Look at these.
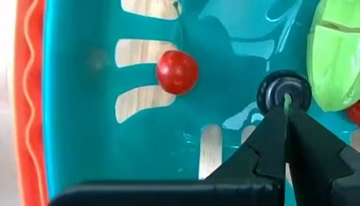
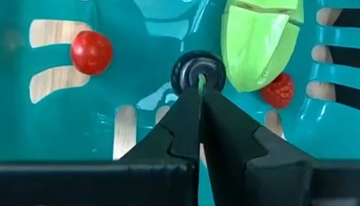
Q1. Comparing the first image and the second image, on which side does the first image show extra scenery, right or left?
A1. Left

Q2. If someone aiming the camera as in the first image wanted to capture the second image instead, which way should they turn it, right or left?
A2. Right

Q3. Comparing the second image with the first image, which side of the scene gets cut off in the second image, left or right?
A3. Left

